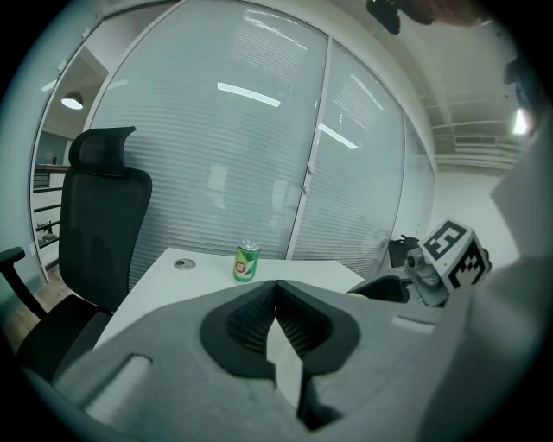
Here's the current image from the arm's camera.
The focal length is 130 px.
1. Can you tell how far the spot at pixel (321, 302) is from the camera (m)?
I'd estimate 0.063 m.
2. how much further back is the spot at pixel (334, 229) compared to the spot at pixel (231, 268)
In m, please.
Depth difference is 0.316 m.
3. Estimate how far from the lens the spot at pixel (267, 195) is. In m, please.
Its depth is about 0.553 m.
